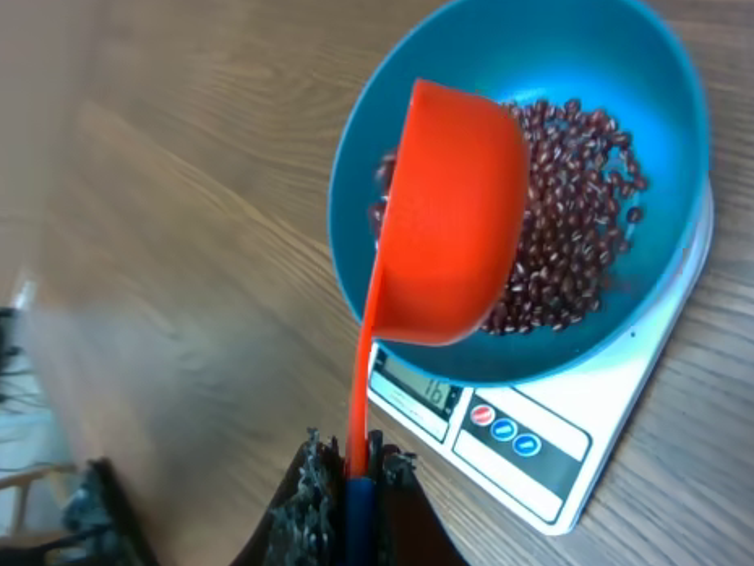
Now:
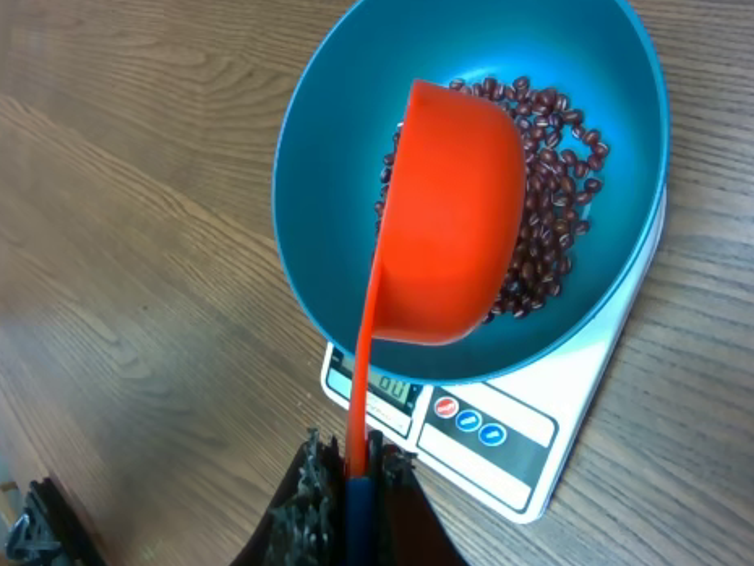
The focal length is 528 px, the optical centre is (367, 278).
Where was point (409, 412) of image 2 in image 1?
[446, 418]
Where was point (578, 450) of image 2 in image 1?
[612, 467]
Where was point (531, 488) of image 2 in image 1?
[562, 501]
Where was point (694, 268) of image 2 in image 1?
[740, 293]
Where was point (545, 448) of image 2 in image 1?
[578, 462]
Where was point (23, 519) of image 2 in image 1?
[78, 494]
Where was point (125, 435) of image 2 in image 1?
[176, 423]
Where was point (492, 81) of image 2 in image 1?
[543, 103]
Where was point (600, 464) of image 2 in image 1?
[634, 483]
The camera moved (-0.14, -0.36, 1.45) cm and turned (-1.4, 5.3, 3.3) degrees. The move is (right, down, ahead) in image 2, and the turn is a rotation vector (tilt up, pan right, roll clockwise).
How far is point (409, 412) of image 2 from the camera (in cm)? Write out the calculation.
Match in image 1: (446, 418)
Lens distortion: small
With the camera's turn undone = (446, 418) rotated by (1.4, -5.3, -3.3) degrees = (404, 400)
Shift in y = 400 - 412 = -12 px
Pixels from centre = 400 - 278 = 122 px
Depth = (focal length × move down - pixels from centre × move ahead) / shift = (528 × (-0.36) - 122 × 1.45) / (-12) = (-190.08 - 176.9) / (-12) = -366.98 / (-12) = 30.6 cm
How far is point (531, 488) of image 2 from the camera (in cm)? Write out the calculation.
Match in image 1: (562, 501)
Lens distortion: small
With the camera's turn undone = (562, 501) rotated by (1.4, -5.3, -3.3) degrees = (518, 470)
Shift in y = 470 - 488 = -18 px
Pixels from centre = 470 - 278 = 192 px
Depth = (focal length × move down - pixels from centre × move ahead) / shift = (528 × (-0.36) - 192 × 1.45) / (-18) = (-190.08 - 278.4) / (-18) = -468.48 / (-18) = 26.0 cm
